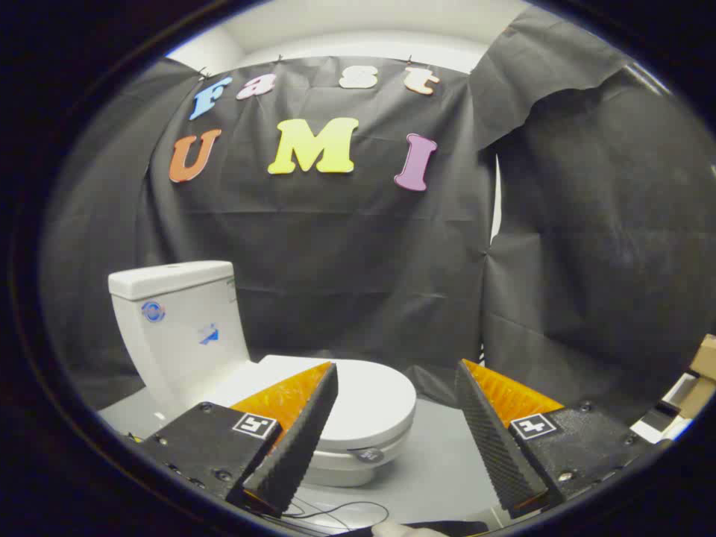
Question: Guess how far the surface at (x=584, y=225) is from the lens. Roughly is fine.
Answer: 42 cm

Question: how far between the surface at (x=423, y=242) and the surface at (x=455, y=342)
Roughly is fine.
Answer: 60 cm

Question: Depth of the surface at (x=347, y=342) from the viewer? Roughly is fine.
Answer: 122 cm

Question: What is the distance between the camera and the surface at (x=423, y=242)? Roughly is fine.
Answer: 113 cm

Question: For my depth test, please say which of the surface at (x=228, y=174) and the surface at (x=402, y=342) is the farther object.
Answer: the surface at (x=402, y=342)

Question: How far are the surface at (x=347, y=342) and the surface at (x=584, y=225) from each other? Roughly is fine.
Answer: 119 cm

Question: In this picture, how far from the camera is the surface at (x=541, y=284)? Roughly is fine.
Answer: 63 cm

